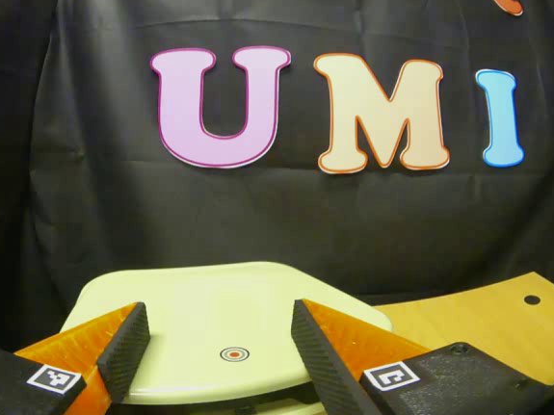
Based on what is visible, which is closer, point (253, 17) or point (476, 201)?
point (253, 17)

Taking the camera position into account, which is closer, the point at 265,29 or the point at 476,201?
the point at 265,29

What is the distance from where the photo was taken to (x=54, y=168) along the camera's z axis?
610 mm

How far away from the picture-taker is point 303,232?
0.677 m

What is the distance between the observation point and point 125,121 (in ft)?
1.951

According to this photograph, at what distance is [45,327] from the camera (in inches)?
26.44

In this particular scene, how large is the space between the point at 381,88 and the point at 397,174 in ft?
0.725

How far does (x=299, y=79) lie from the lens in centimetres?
59.3

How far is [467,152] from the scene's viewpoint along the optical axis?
0.642 metres

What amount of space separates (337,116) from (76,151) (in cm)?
62.8

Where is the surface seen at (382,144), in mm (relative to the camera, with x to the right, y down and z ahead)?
(237, -146, 636)

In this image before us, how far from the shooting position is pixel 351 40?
0.584m

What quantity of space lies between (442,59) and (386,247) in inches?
21.24

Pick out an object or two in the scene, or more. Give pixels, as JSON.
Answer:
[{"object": "lid", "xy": [221, 317]}, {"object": "table", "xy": [501, 331]}]

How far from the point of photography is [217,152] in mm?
621

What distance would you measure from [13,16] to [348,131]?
84.7 centimetres

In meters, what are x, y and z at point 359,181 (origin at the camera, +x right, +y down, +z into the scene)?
(0.182, -0.058, 0.648)
